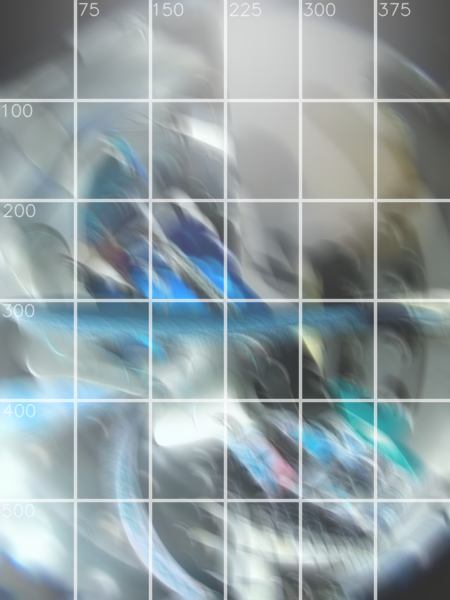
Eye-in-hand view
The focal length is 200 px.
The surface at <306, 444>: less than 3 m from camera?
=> No
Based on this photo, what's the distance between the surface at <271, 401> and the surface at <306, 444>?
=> 6.1 m
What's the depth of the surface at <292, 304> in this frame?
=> 0.6 m
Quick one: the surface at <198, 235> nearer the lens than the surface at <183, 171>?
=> No
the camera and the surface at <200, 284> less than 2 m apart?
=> No
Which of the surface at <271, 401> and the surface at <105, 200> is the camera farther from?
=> The surface at <105, 200>
